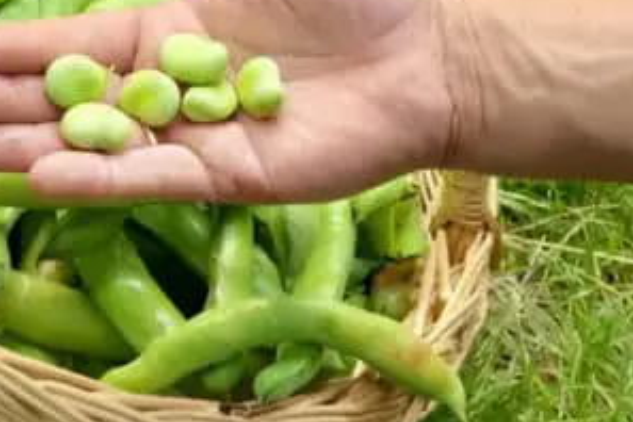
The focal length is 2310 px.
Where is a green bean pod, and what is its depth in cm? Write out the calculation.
Pixel: (293, 327)
Edge pixels: (109, 369), (455, 369)
Span in the image = 455 - 109 = 346 px
Real span: about 14.9 cm
Depth = focal length * real span / span in the image = 2310 * 14.9 / 346 = 99.5 cm
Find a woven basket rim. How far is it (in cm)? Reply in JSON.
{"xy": [77, 395], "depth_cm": 97.0}
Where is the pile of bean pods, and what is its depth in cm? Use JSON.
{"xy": [135, 252], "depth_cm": 108.1}
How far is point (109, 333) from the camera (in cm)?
106.7
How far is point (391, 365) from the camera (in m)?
0.99
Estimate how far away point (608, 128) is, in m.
0.99
